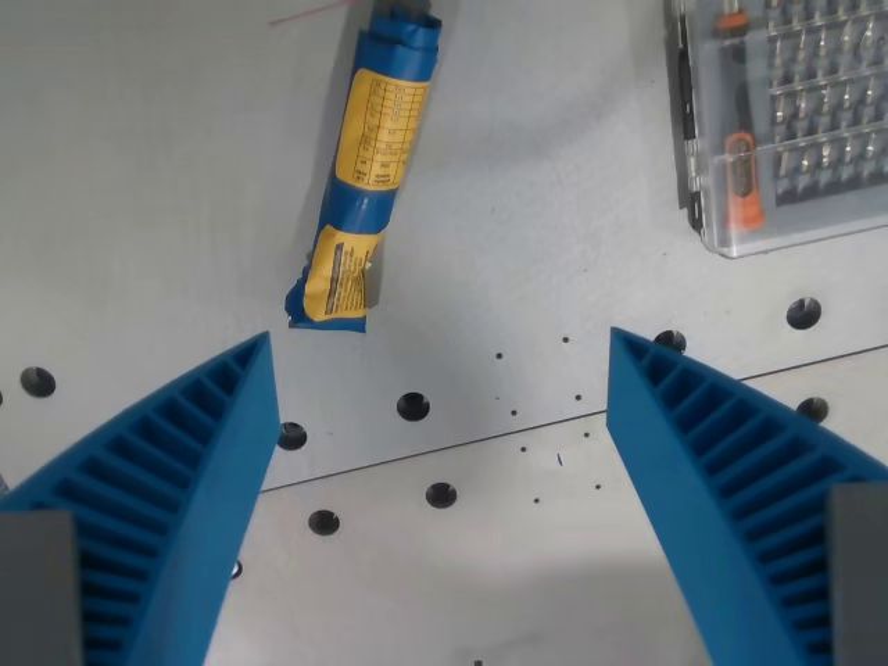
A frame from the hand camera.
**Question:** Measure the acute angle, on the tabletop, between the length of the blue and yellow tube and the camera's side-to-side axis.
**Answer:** about 74°

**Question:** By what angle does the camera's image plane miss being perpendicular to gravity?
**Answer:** about 25°

